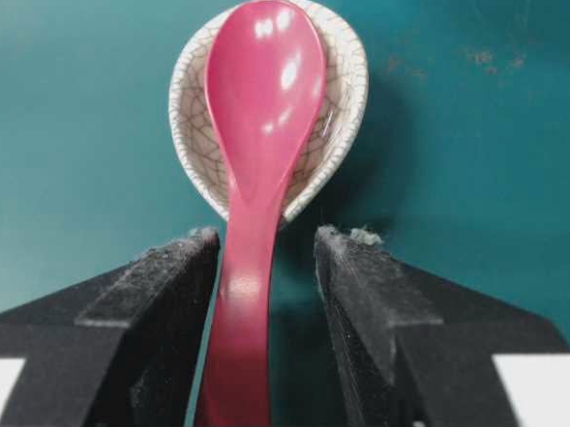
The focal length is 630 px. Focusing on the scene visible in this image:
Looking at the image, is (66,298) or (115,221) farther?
(115,221)

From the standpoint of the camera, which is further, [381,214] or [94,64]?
[94,64]

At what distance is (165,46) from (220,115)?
0.07 metres

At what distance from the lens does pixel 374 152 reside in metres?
0.21

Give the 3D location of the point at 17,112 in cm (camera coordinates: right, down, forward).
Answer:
(-10.3, -3.9, 24.2)

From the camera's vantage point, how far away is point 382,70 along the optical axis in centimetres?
23.2

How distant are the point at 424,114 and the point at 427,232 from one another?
47 millimetres

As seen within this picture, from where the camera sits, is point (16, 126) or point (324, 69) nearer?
point (324, 69)

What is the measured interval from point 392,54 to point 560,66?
0.06 m

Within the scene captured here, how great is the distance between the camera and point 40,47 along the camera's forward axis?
0.856 ft

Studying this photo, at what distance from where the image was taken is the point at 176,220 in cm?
20.6

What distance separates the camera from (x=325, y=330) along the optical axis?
0.589ft

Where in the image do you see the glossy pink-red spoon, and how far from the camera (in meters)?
[256, 128], 0.194 meters

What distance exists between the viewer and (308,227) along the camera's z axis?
7.83 inches

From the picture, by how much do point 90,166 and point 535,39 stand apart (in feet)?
0.55

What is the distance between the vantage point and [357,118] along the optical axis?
18.2 centimetres

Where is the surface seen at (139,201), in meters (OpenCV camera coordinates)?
(-0.049, -0.004, 0.212)

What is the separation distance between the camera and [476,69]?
22.7cm
